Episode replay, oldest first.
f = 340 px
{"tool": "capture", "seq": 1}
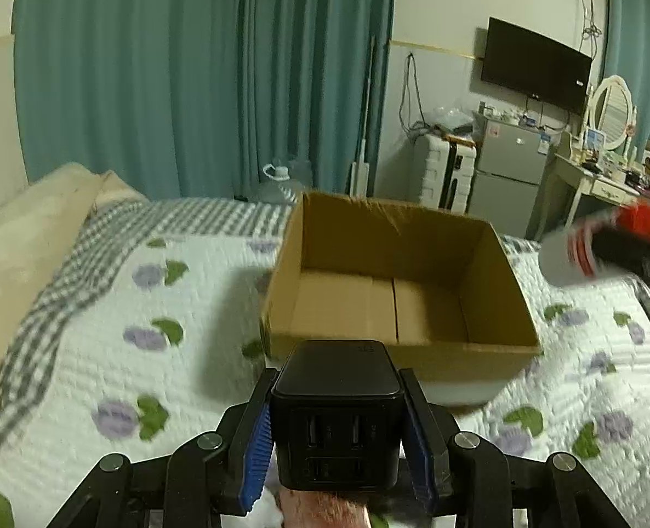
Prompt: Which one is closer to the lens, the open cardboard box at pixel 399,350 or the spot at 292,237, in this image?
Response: the open cardboard box at pixel 399,350

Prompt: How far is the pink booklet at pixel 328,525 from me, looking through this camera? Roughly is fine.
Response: 20cm

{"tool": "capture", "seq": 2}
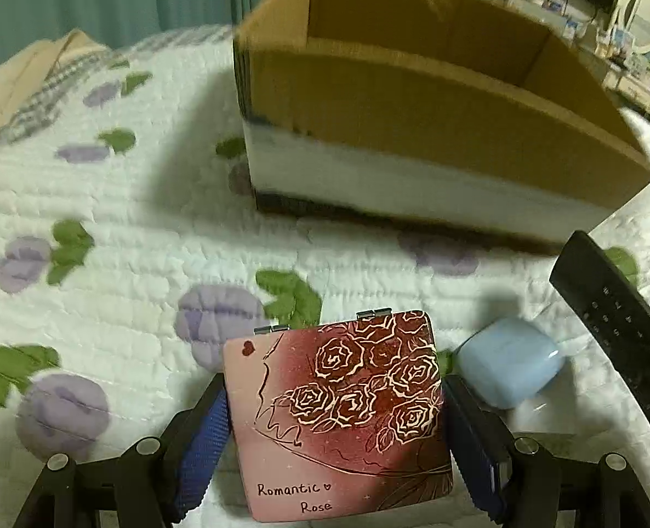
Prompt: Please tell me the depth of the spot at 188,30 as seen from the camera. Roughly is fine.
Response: 38cm

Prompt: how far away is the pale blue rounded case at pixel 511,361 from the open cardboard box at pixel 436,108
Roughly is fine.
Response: 12cm

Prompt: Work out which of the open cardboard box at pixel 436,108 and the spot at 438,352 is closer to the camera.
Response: the open cardboard box at pixel 436,108

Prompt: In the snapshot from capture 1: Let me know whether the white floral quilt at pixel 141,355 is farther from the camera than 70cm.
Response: no

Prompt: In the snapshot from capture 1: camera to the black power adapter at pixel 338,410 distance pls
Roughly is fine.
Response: 9cm

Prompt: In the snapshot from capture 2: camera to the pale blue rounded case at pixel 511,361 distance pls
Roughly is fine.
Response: 14cm

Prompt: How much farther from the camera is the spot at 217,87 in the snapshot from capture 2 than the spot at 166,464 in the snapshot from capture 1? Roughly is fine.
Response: 19cm

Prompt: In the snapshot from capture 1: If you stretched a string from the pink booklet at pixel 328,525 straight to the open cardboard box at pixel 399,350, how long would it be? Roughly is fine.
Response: 15cm

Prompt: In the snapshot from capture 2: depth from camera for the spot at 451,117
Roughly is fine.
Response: 12cm

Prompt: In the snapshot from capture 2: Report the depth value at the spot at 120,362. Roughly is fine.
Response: 13cm

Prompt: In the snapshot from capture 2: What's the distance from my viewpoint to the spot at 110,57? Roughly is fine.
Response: 32cm

